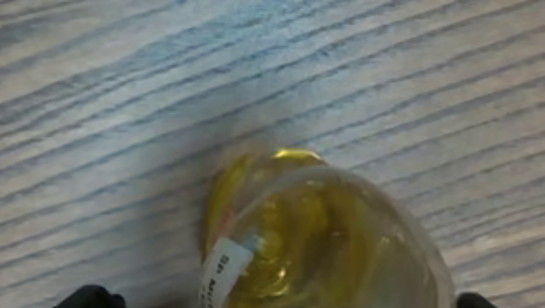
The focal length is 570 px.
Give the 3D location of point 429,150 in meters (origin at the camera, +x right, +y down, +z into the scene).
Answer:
(0.060, -0.001, 0.217)

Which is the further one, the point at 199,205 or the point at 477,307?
the point at 199,205

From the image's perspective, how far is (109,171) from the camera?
20.8cm

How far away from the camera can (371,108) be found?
8.44 inches

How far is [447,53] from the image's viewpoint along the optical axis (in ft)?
0.708

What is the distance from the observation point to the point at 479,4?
0.708 ft

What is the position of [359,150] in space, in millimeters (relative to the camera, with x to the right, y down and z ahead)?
(33, -2, 215)

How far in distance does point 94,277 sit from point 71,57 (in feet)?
0.261

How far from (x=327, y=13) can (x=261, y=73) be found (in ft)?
0.111

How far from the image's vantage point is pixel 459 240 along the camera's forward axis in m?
0.219

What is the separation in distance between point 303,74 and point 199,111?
0.041 metres

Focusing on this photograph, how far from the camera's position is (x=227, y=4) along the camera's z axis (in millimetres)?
209

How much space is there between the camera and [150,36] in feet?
0.679

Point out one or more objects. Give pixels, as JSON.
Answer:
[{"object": "upright bottle", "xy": [317, 247]}]

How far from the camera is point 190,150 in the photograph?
0.689 ft

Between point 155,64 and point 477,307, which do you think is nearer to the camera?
point 477,307

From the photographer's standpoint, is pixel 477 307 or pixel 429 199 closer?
pixel 477 307

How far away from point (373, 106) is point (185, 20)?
7.7cm
